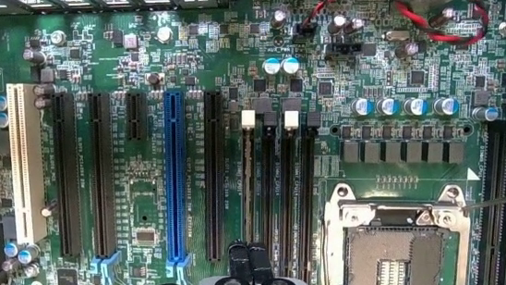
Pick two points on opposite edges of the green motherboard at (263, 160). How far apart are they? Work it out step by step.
Real size ≈ 23.7 cm
Edge pixels: (43, 182), (486, 138)
Apparent size = √((486 − 43)² + (182 − 138)²) = 445 px
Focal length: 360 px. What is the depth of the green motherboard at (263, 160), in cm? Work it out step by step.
Depth = focal length × real size ÷ apparent size = 360 × 23.7 ÷ 445 = 19.2 cm
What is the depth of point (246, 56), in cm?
18.9
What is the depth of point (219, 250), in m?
0.197
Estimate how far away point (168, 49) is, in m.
0.192
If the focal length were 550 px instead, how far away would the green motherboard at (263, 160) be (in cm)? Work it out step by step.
Depth = focal length × real size ÷ apparent size = 550 × 23.7 ÷ 445 = 29.3 cm
